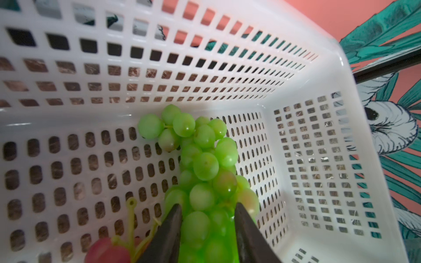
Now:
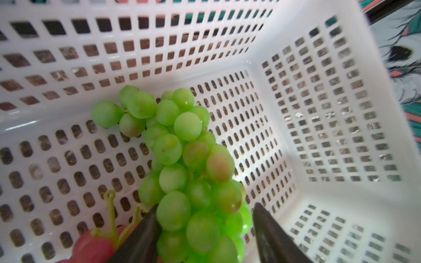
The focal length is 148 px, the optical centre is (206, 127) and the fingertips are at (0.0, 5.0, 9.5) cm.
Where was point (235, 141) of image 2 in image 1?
[245, 173]
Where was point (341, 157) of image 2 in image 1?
[332, 207]
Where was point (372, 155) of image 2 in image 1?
[359, 211]
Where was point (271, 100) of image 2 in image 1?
[277, 143]
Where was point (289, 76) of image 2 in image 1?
[295, 127]
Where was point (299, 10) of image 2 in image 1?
[313, 80]
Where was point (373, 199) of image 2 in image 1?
[357, 250]
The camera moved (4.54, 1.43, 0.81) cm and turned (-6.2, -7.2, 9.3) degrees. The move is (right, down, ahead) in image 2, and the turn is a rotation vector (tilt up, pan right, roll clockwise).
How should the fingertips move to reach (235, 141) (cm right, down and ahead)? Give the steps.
Match in image 1: (245, 173)
Lens distortion: small
Corrected for the turn = (245, 173) rotated by (6.2, 7.2, -9.3) degrees = (270, 149)
Shift in x = 270 - 235 = 35 px
Pixels from centre = 270 - 206 = 64 px
Depth = (focal length · move right - pixels from centre · move ahead) / shift = (148 · 4.54 - 64 · 0.81) / 35 = (671.92 - 51.84) / 35 = 620.08 / 35 = 17.7 cm
Right of the camera ≈ 3.4 cm
Down from the camera ≈ 1.5 cm
From the fingertips = (right, down, depth) - fingertips = (3.4, 1.5, 17.7) - (0.0, 5.0, 9.5) = (3.4, -3.5, 8.2) cm
If I closed now, would that point be between the fingertips? no
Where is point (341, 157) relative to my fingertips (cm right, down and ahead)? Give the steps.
Match in image 1: (332, 207)
Lens distortion: small
Corrected for the turn = (332, 207) rotated by (6.2, 7.2, -9.3) degrees = (372, 172)
Shift in x = 372 - 341 = 31 px
Pixels from centre = 372 - 206 = 166 px
Depth = (focal length · move right - pixels from centre · move ahead) / shift = (148 · 4.54 - 166 · 0.81) / 31 = (671.92 - 134.46) / 31 = 537.46 / 31 = 17.3 cm
Right of the camera ≈ 15.8 cm
Down from the camera ≈ 3.3 cm
From the fingertips = (right, down, depth) - fingertips = (15.8, 3.3, 17.3) - (0.0, 5.0, 9.5) = (15.8, -1.7, 7.8) cm
If I closed now, would that point be between the fingertips? no
